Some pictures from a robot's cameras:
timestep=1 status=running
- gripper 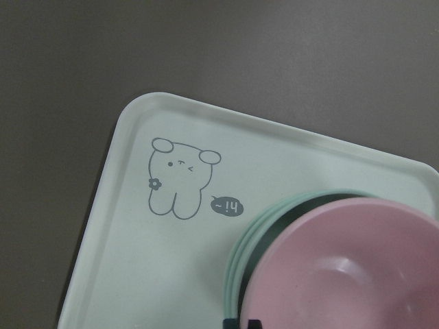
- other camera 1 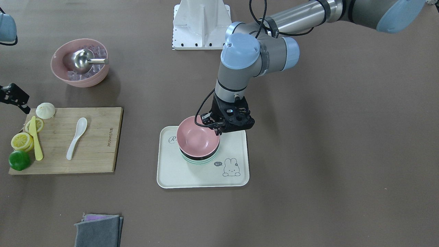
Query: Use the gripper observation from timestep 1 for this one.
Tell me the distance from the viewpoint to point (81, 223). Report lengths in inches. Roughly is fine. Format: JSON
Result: {"value_in": 10}
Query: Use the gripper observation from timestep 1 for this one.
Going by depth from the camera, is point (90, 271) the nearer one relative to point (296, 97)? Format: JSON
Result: {"value": true}
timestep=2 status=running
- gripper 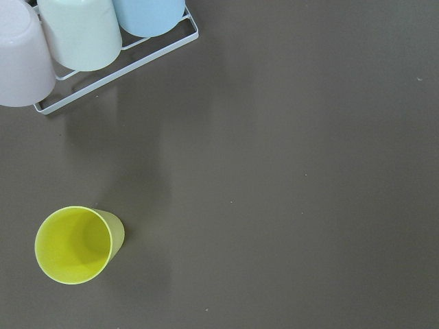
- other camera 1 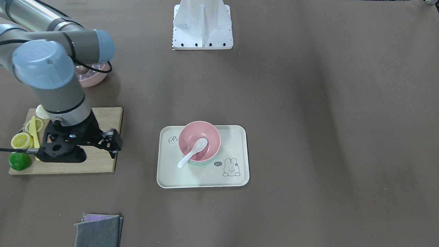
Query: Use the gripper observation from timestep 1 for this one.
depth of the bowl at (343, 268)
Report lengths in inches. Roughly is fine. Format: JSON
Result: {"value_in": 9}
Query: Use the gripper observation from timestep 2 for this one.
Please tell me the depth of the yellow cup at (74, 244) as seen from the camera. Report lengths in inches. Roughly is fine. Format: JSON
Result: {"value_in": 15}
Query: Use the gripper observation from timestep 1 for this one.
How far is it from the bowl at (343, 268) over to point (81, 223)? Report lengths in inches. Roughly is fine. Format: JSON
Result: {"value_in": 8}
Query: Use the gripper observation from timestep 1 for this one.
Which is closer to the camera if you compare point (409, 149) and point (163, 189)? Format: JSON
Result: {"value": "point (163, 189)"}
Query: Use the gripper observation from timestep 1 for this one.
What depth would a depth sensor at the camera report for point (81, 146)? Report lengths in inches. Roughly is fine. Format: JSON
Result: {"value_in": 10}
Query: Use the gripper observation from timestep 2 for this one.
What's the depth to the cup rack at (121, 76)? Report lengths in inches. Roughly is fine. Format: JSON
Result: {"value_in": 16}
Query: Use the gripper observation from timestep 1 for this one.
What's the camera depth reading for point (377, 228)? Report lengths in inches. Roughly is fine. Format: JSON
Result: {"value_in": 8}
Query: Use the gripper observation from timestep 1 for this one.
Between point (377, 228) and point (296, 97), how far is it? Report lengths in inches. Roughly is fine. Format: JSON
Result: {"value_in": 6}
